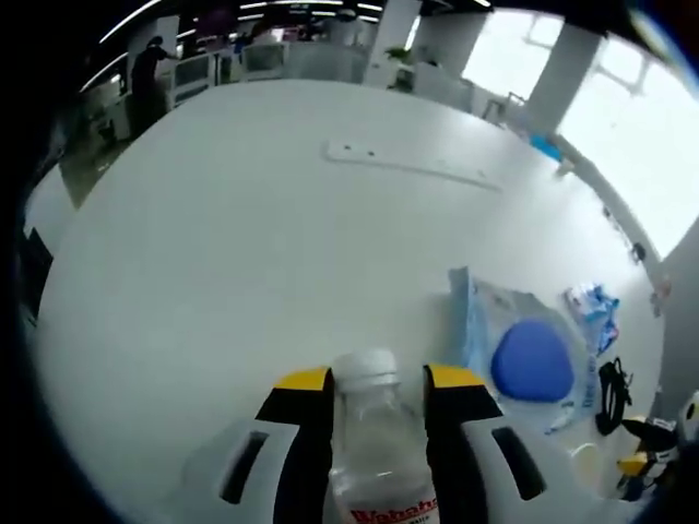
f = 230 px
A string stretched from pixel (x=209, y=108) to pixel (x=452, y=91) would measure 1364 millimetres.
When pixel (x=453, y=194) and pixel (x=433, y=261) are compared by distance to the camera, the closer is pixel (x=433, y=261).
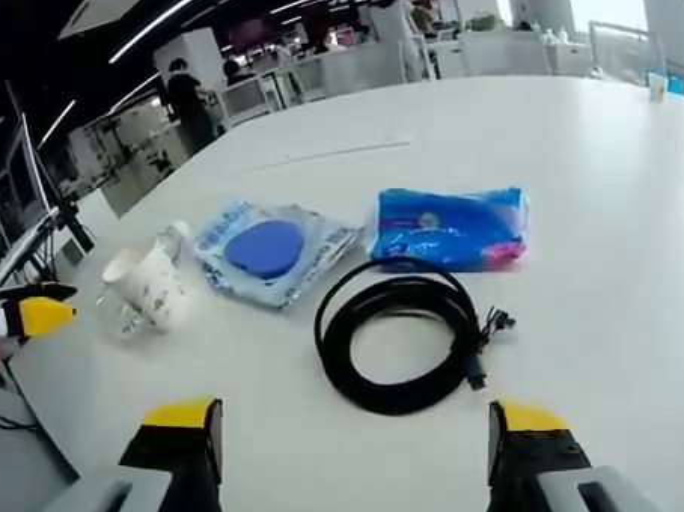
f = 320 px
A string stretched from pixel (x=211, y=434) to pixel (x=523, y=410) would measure 101 millimetres.
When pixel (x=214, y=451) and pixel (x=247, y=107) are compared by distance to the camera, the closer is pixel (x=214, y=451).
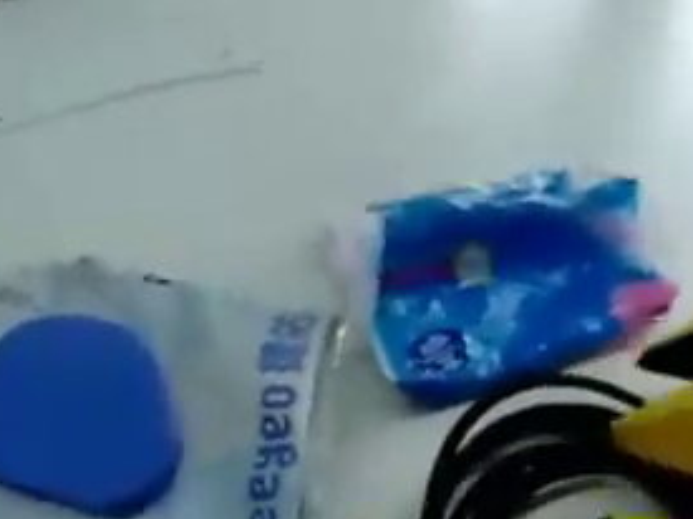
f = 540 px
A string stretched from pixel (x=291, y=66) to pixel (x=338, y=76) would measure 42 millimetres.
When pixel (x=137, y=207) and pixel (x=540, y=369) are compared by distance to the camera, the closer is pixel (x=540, y=369).
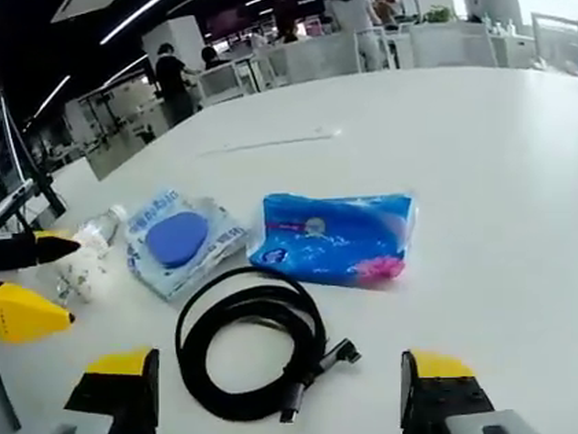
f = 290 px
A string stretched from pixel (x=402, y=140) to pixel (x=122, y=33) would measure 5612 millimetres.
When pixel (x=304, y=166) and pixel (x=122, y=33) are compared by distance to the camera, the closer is pixel (x=304, y=166).
